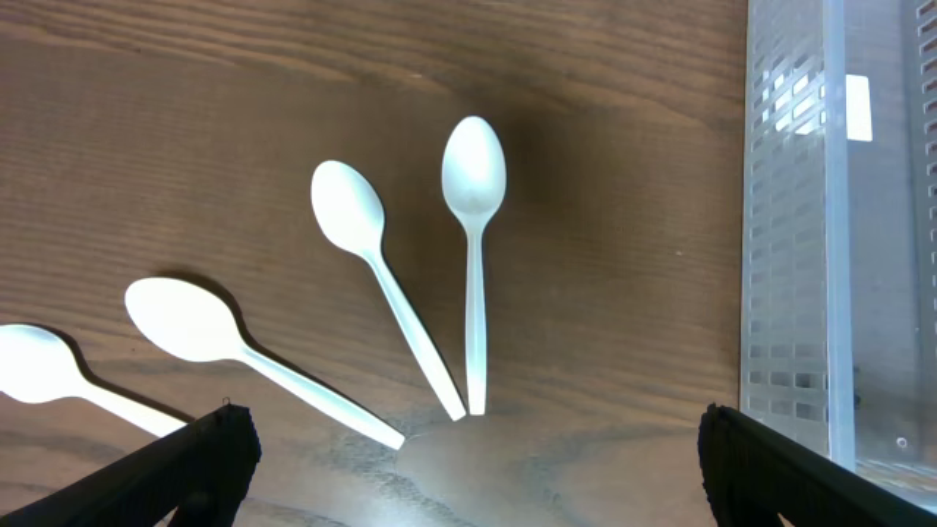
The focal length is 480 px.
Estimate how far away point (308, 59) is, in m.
0.298
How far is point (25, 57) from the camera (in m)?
0.293
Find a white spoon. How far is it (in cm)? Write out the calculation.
Position in the image: (473, 158)
Edge pixels: (474, 117), (474, 413)
Size in pixels = 413 - 117 = 296 px
Real size: about 17.0 cm
Distance = focal length * real size / size in pixels = 480 * 17.0 / 296 = 27.6 cm
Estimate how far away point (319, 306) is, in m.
0.269
